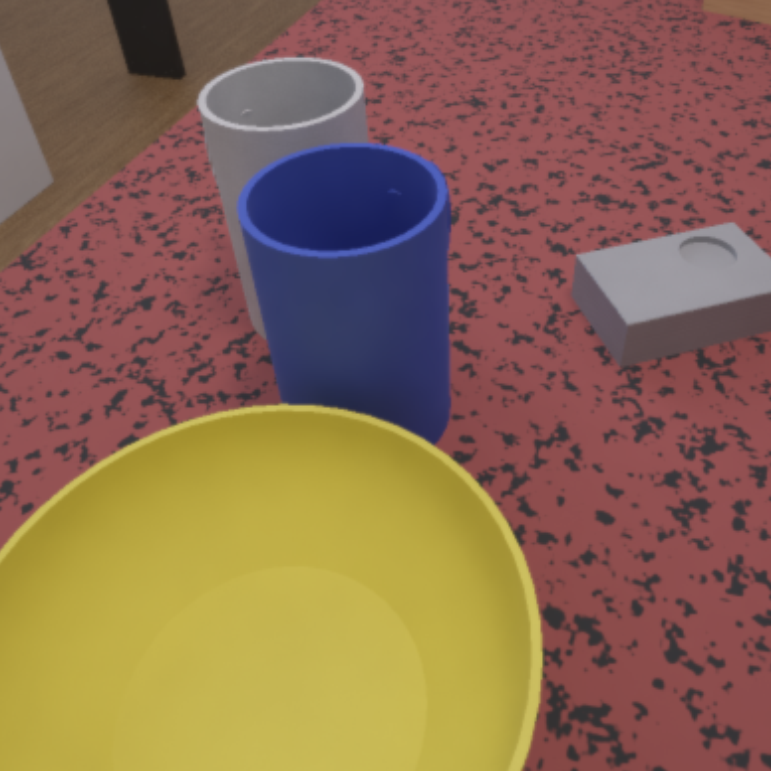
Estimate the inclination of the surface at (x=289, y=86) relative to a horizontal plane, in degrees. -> 90
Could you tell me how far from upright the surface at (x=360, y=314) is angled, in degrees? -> 0
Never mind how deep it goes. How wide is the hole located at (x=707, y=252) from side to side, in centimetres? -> 3
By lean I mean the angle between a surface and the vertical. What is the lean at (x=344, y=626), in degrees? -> 90
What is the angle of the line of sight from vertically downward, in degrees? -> 44
